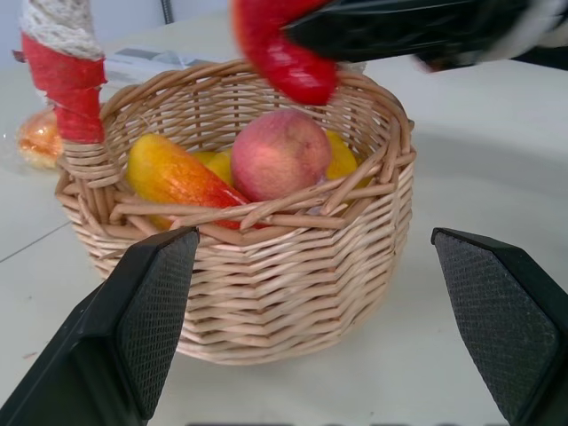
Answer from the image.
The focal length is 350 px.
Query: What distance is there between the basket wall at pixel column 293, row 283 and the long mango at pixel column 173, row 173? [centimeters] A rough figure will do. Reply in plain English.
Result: From the basket wall at pixel column 293, row 283 to the long mango at pixel column 173, row 173 it is 9 centimetres.
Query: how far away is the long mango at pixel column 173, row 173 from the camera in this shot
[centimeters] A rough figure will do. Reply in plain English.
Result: The range from the camera to the long mango at pixel column 173, row 173 is 19 centimetres.
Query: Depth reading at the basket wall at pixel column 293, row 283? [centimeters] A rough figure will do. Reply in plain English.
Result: The basket wall at pixel column 293, row 283 sits 15 centimetres from the camera.
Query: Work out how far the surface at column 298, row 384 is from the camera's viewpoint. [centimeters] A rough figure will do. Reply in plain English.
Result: Along the camera's viewing axis, the surface at column 298, row 384 is 18 centimetres out.
